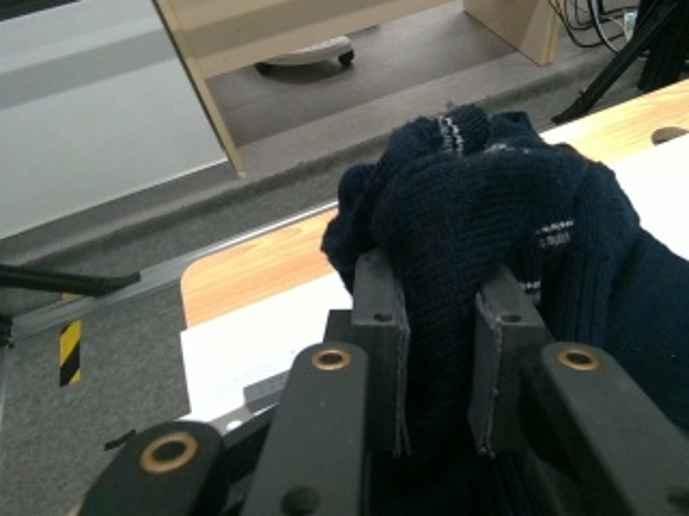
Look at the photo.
Quick one: how much further out is the spot at pixel (x=420, y=82) than the spot at pixel (x=644, y=39)?
1.2 ft
Quick one: how much further out is the spot at pixel (x=377, y=125) than the spot at pixel (x=48, y=381)?
1.2 ft
How much distance separates the camera from the spot at pixel (x=560, y=61)?
5.3 ft
What distance is the spot at pixel (x=345, y=145) from the camera at?
4.9 ft
Using depth, how far is the spot at pixel (x=560, y=61) from the spot at pixel (x=420, y=82)?
1.7 ft
In the actual world, the spot at pixel (x=504, y=52) is how far from the spot at pixel (x=644, y=39)?
1.7 ft
How far from the camera would you say the spot at pixel (x=504, y=52) is?
5.6 ft
